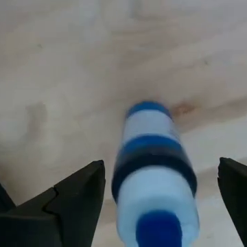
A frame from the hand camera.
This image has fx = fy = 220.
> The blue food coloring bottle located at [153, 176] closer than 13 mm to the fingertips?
No
